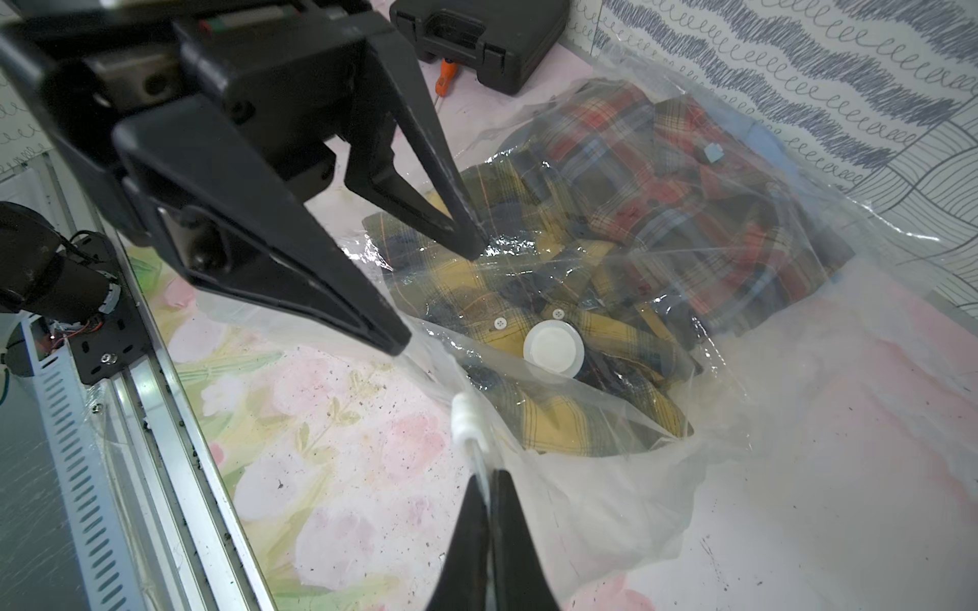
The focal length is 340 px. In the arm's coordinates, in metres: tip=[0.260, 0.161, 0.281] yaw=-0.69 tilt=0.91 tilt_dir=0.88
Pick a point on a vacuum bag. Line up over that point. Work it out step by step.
Vacuum bag: at (793, 370)
Going straight down, the gripper lands at: (483, 480)
Error right in the picture ≈ 0.329 m
Error up in the picture ≈ 0.101 m
Picture right, in the arm's axes = (cos(yaw), sin(yaw)) = (cos(-0.69), sin(-0.69)) = (0.771, -0.637)
Picture up, in the arm's axes = (-sin(yaw), cos(yaw)) = (0.637, 0.771)
Move = error right * picture right + error up * picture up = 0.329 * (0.771, -0.637) + 0.101 * (0.637, 0.771) = (0.318, -0.132) m
Goal = tip + move = (0.260, 0.161) + (0.318, -0.132) = (0.578, 0.029) m
Distance to move = sqrt(0.318^2 + (-0.132)^2) = 0.344 m
Lined up already (within 0.02 m)? 0.344 >= 0.02, so no
